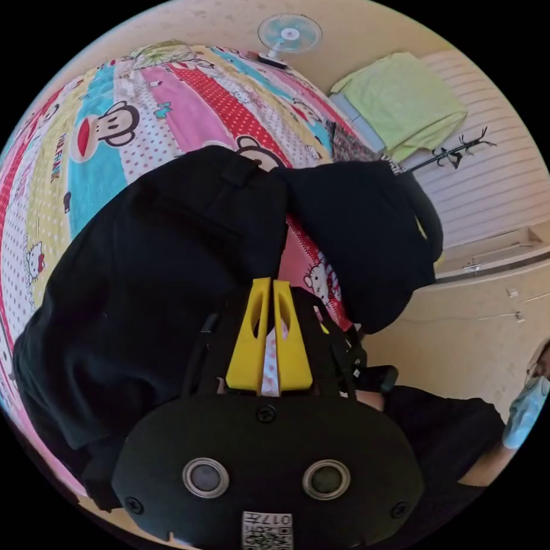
Question: How far is point <392, 213> away from point <386, 168>?
Options: 5.0in | 3.1in
Answer: 5.0in

Question: I want to know how far point <374, 204> is from the camera.
Options: 6.5in | 3.7in | 11.5in
Answer: 11.5in

Question: How far back from the lens is point <310, 281>?
Options: 21.9in | 39.5in | 12.1in
Answer: 12.1in

Question: Seen from the camera, which is farther off, point <184, 148> or point <386, 168>?
Options: point <184, 148> | point <386, 168>
Answer: point <386, 168>

